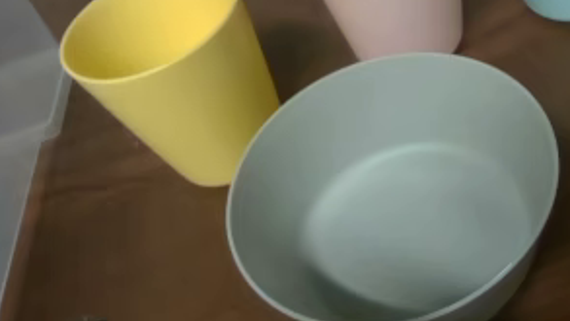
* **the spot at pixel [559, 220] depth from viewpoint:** 0.23 meters
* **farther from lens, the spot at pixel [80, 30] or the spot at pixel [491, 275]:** the spot at pixel [80, 30]
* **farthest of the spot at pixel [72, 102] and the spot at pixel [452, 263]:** the spot at pixel [72, 102]
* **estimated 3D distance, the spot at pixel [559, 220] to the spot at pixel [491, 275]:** 0.04 meters
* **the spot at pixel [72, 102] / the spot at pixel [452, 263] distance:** 0.26 meters
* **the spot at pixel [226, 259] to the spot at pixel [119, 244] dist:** 0.06 meters
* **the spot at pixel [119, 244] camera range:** 0.31 meters
